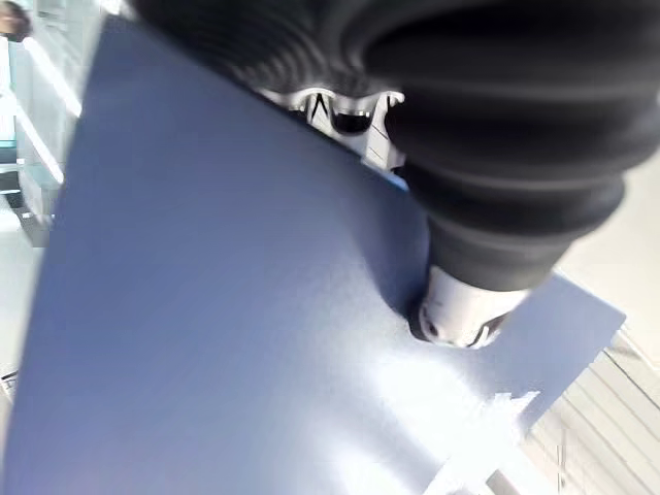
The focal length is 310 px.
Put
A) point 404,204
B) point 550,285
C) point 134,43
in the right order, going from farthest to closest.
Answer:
point 550,285 → point 404,204 → point 134,43

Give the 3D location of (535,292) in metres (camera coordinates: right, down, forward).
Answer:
(0.078, 0.015, 0.123)

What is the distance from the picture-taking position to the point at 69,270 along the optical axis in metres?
0.072

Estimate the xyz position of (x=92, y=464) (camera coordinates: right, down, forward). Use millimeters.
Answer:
(-69, 59, 86)

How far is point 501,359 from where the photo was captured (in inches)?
4.93

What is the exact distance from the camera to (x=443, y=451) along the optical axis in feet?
0.436

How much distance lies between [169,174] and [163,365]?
0.050 meters

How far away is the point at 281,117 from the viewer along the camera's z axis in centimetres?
7.3

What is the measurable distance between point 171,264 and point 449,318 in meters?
0.072

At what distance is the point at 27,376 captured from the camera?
0.076 metres

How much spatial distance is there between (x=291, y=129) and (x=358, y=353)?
68mm

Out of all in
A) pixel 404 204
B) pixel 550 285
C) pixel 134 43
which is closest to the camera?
pixel 134 43

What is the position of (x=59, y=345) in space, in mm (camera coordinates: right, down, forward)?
(-68, 23, 76)

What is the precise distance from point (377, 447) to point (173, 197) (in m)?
0.112

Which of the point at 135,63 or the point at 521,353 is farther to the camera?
the point at 521,353

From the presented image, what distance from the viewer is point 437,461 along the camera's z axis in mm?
134

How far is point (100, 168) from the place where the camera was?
68mm

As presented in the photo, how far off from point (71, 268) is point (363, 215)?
7.1 centimetres

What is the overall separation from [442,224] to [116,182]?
0.235ft

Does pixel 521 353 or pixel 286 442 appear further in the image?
pixel 521 353

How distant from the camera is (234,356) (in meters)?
0.087

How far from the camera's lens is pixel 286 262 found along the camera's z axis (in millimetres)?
83

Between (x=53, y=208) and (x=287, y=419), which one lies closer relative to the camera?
(x=53, y=208)
